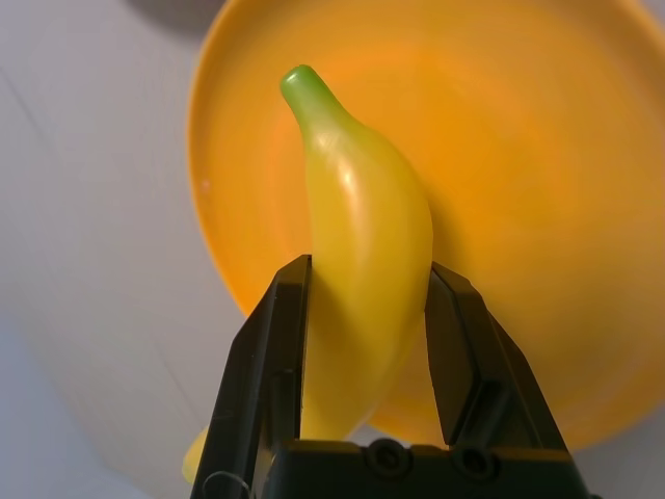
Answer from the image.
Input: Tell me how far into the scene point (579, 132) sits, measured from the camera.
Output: Estimated at 4.6 inches.
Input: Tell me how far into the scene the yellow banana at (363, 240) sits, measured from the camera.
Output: Estimated at 4.1 inches.
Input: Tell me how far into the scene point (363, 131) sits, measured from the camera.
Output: Estimated at 4.2 inches.
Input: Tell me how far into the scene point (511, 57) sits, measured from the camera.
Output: Estimated at 4.6 inches.
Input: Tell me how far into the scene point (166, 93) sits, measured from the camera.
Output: Estimated at 8.3 inches.
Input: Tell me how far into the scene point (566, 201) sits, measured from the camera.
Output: Estimated at 4.9 inches.
